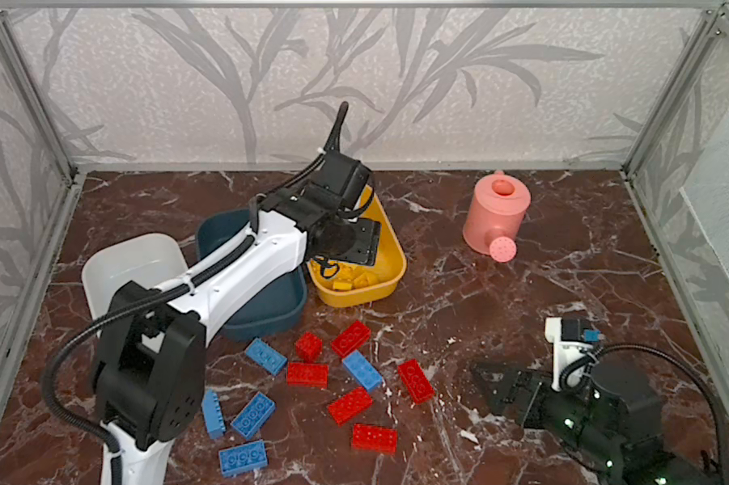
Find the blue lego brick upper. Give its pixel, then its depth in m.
(269, 356), 0.959 m
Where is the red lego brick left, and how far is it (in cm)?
(311, 374), 92.2 cm
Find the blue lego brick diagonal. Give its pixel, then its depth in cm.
(254, 415), 88.3 cm
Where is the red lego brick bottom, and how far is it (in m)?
(377, 439), 0.859 m
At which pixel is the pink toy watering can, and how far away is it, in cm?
(499, 199), 102.2 cm
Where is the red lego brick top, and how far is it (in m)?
(345, 345), 0.952 m
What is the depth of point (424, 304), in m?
1.027
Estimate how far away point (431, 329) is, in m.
1.000
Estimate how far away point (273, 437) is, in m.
0.876
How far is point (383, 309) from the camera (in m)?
1.017
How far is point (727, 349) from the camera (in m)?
1.002
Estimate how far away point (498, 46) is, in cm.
106.7
